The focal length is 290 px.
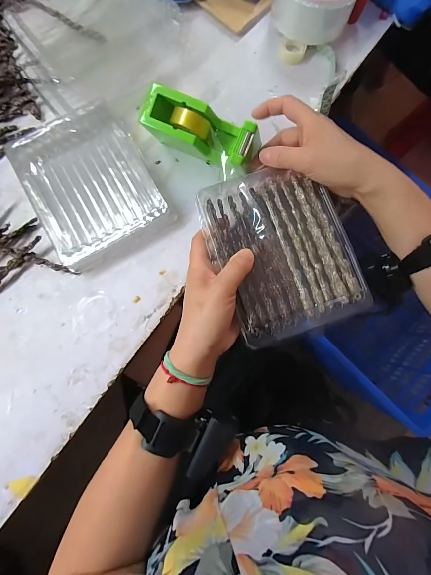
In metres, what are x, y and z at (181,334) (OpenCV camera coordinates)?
(-0.032, 0.045, 0.300)

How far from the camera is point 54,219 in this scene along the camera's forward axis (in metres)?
0.377

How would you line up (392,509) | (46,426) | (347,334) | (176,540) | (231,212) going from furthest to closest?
(347,334) → (46,426) → (231,212) → (176,540) → (392,509)

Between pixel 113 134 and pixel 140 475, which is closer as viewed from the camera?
pixel 140 475

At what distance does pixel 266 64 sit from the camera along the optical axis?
39.2cm

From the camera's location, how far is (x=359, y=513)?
0.209 m

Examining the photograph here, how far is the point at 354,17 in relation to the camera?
14.82 inches

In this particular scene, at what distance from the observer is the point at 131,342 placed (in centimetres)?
36.7

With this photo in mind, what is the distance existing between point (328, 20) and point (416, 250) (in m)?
0.339

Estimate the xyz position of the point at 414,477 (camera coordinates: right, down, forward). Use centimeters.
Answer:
(18.6, 17.5, 27.4)

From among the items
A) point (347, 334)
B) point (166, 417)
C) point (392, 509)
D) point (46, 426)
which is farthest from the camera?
point (347, 334)

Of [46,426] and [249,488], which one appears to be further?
[46,426]

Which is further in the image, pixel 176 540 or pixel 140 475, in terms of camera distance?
pixel 140 475

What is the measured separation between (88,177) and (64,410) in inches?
11.28

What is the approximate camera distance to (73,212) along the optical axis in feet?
1.248

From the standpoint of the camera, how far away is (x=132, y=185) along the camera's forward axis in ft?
1.250

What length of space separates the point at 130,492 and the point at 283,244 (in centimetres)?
28.1

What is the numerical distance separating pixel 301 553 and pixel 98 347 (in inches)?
10.94

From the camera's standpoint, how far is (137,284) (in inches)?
14.72

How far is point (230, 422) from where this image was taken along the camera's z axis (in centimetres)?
31.2

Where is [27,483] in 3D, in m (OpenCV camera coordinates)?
(-0.204, 0.211, 0.358)

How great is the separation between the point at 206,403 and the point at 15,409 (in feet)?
0.768
